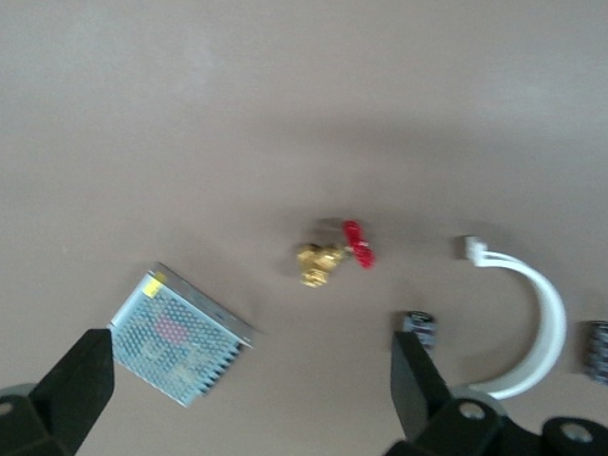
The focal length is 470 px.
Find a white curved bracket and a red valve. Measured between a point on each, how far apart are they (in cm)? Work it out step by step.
White curved bracket: pixel (539, 361), depth ≈ 50.8 cm
Red valve: pixel (352, 231), depth ≈ 47.0 cm
Gap in the image plane ≈ 25.5 cm
Depth gap = 50.8 − 47.0 = 3.8 cm
Straight-line distance = √(gap in the image plane² + depth gap²) = √(25.5² + 3.8²) = 25.8 cm
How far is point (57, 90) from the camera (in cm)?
47.4
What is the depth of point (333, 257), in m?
0.477
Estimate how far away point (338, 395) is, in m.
0.534
